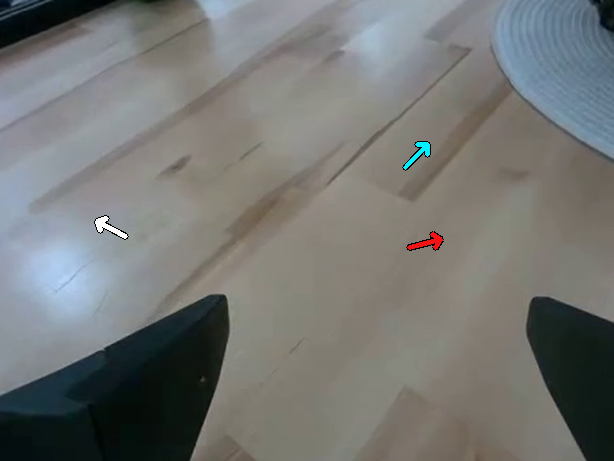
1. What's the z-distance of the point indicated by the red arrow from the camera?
about 0.191 m
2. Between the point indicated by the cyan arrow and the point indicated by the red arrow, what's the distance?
about 0.069 m
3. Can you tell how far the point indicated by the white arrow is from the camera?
about 0.234 m
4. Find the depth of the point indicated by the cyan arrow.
about 0.237 m
